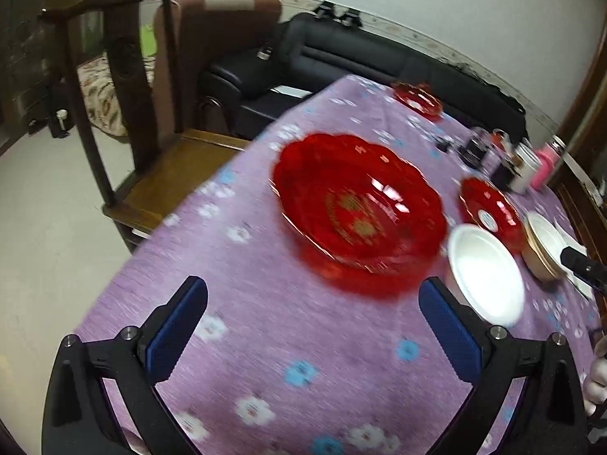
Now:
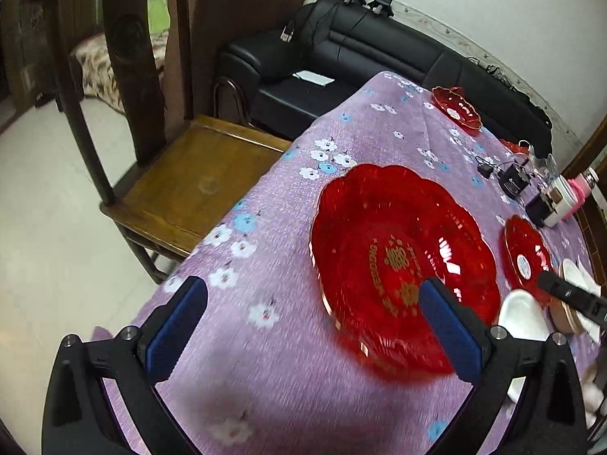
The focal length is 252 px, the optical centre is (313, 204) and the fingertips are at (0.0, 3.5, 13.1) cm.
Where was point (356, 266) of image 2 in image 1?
[313, 206]
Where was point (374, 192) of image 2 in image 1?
[327, 155]
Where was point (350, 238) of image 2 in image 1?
[308, 186]
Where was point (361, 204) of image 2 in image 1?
[316, 163]
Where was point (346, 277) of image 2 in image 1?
[305, 212]
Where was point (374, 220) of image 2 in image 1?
[329, 175]
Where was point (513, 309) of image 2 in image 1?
[469, 244]
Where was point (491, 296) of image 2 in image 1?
[437, 224]
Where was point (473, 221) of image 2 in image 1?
[417, 171]
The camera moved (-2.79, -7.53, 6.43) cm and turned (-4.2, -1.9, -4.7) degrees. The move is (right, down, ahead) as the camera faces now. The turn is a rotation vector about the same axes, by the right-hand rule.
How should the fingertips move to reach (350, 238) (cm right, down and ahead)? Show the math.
Same point in image 1: (308, 186)
Lens distortion: small
Corrected for the turn = (308, 186) rotated by (4.2, 1.9, 4.7) degrees = (319, 167)
Parallax in y = 167 − 238 = -71 px
Pixels from centre = 167 − 204 = -37 px
Depth = (focal length × move down − pixels from centre × move ahead) ÷ parallax = (252 × (-7.53) − (-37) × 6.43) ÷ (-71) = (-1897.56 − (-237.91)) ÷ (-71) = -1659.65 ÷ (-71) = 23.4 cm
Right of the camera = (x − centre x) × depth ÷ focal length = (350 − 313) × 23.4 ÷ 252 = 3.4 cm
Down from the camera = (y − centre y) × depth ÷ focal length = (238 − 204) × 23.4 ÷ 252 = 3.2 cm
From the fingertips = (right, down, depth) − fingertips = (3.4, 3.2, 23.4) − (0.0, 3.5, 13.1) = (3.4, -0.3, 10.3) cm
Between the fingers? no
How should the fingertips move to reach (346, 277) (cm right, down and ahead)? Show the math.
Same point in image 1: (305, 212)
Lens distortion: small
Corrected for the turn = (305, 212) rotated by (4.2, 1.9, 4.7) degrees = (313, 193)
Parallax in y = 193 − 277 = -84 px
Pixels from centre = 193 − 204 = -11 px
Depth = (focal length × move down − pixels from centre × move ahead) ÷ parallax = (252 × (-7.53) − (-11) × 6.43) ÷ (-84) = (-1897.56 − (-70.73)) ÷ (-84) = -1826.83 ÷ (-84) = 21.7 cm
Right of the camera ≈ 2.9 cm
Down from the camera ≈ 6.5 cm
From the fingertips = (right, down, depth) − fingertips = (2.9, 6.5, 21.7) − (0.0, 3.5, 13.1) = (2.9, 3.0, 8.6) cm
Between the fingers? no
